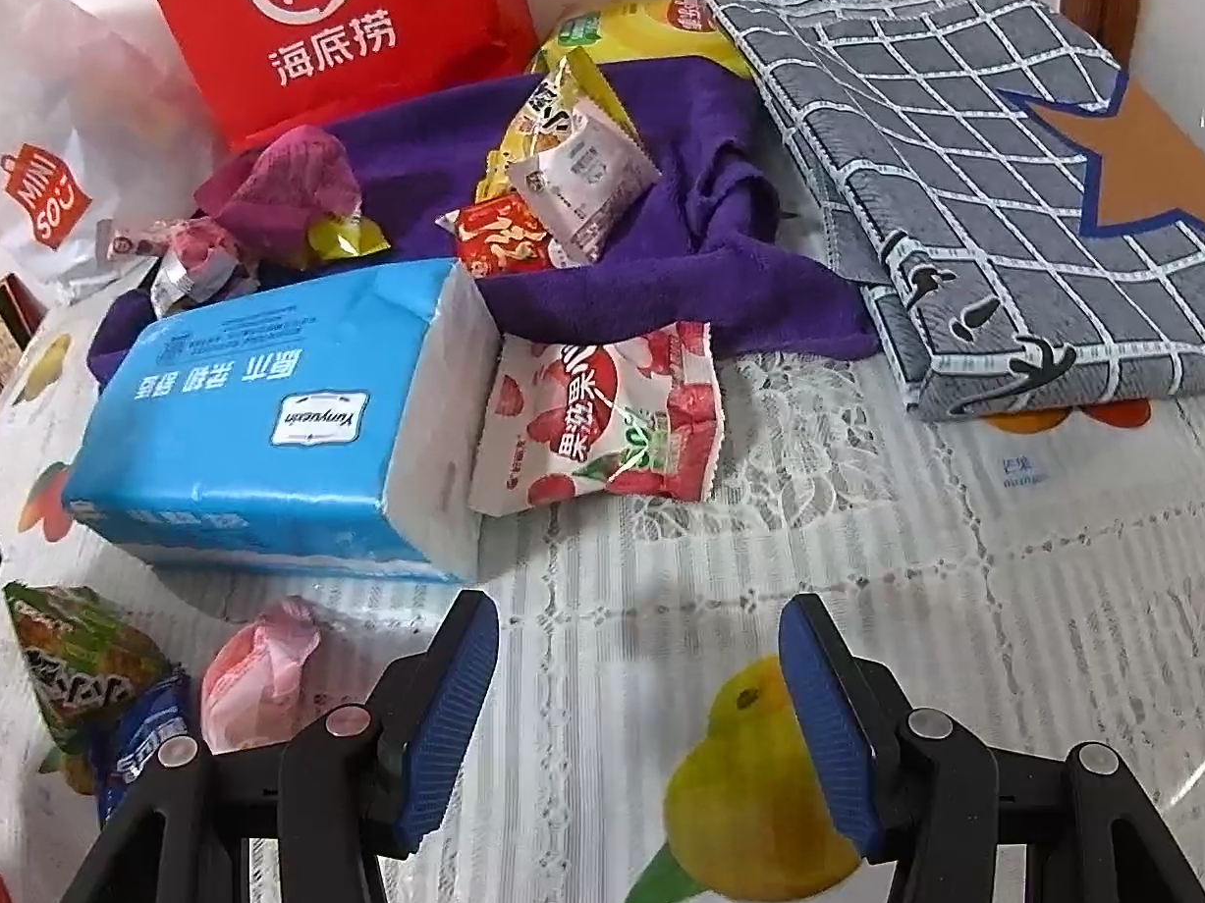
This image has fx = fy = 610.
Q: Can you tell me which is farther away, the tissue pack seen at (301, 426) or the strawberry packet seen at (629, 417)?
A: strawberry packet
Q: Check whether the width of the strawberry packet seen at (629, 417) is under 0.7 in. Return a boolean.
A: False
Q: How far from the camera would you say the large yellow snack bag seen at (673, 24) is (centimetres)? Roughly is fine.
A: 32
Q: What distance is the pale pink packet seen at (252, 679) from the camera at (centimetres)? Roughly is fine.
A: 12
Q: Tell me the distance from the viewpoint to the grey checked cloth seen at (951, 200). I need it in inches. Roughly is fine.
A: 8
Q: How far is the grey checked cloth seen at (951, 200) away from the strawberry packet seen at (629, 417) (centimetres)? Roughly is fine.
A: 15
